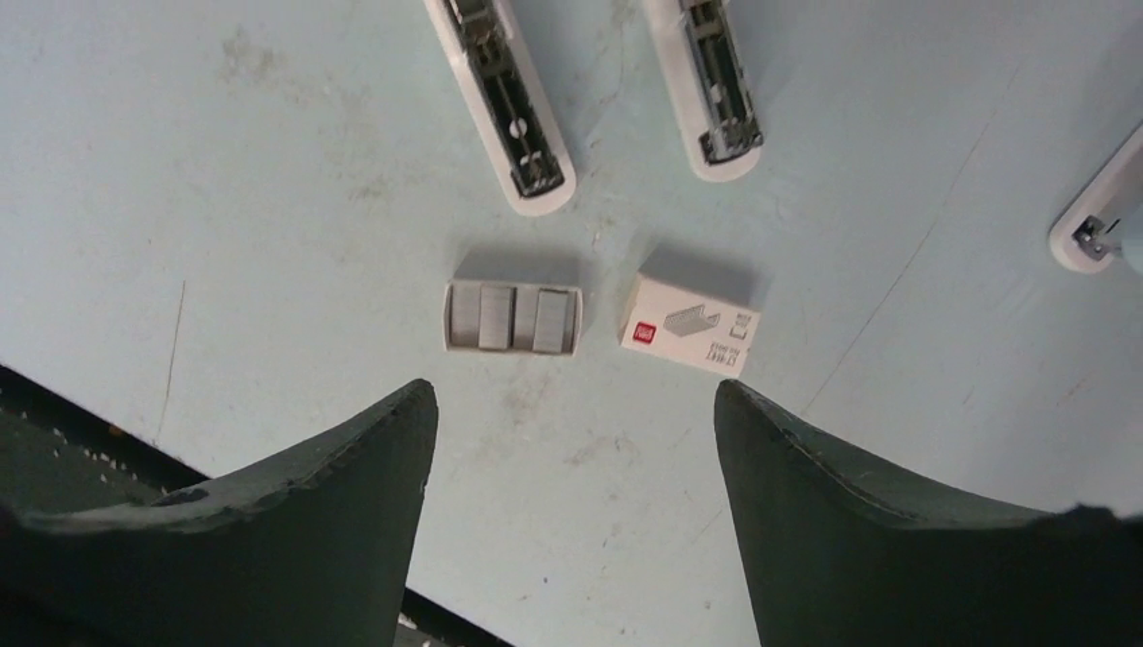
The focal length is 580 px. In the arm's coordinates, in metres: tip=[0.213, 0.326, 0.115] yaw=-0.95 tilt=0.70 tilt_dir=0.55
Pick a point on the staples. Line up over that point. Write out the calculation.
Staples: pixel (512, 316)
Spot straight below the gripper: (563, 325)
Gap right in the picture ≈ -0.022 m
Gap up in the picture ≈ 0.003 m
Picture right, in the arm's axes = (cos(yaw), sin(yaw)) = (cos(-0.95), sin(-0.95)) = (0.582, -0.813)
Picture up, in the arm's axes = (-sin(yaw), cos(yaw)) = (0.813, 0.582)
Move = gap right × picture right + gap up × picture up = -0.022 × (0.582, -0.813) + 0.003 × (0.813, 0.582) = (-0.010, 0.020) m
New position = tip + move = (0.213, 0.326) + (-0.010, 0.020) = (0.203, 0.346) m
Length of the move = √((-0.010)² + 0.020²) = 0.022 m
Already lined up (within 0.02 m)? 0.022 ≥ 0.02, so no
